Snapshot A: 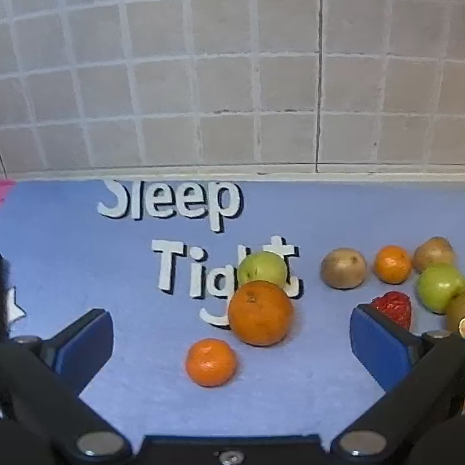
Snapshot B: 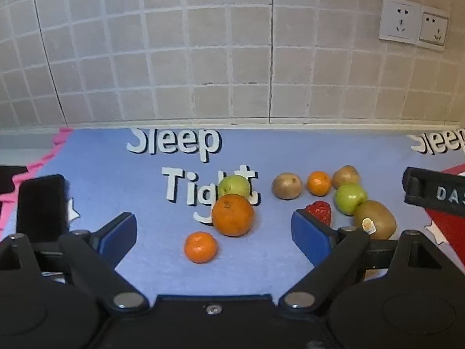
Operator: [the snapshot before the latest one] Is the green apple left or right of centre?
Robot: right
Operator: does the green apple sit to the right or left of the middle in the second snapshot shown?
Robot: right
